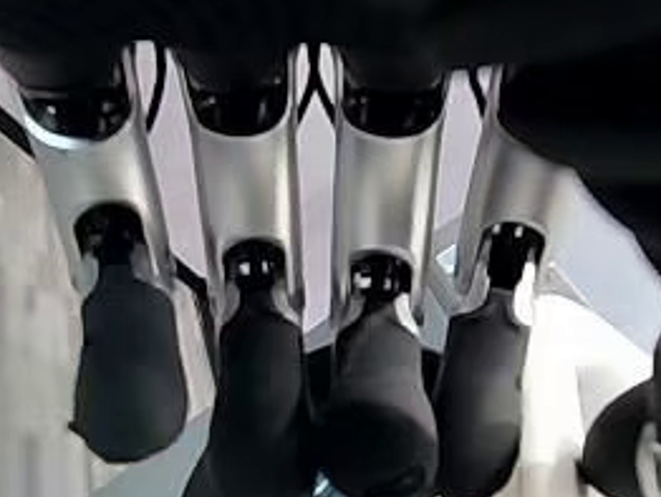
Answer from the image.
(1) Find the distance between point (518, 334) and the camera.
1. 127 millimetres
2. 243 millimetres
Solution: 1
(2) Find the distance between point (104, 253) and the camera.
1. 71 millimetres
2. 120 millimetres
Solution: 2
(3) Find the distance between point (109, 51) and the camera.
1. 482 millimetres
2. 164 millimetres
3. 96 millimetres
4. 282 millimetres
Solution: 3
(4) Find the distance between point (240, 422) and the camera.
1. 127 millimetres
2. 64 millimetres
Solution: 1
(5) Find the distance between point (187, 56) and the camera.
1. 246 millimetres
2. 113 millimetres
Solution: 2
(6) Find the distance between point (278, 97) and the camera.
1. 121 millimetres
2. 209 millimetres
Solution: 1
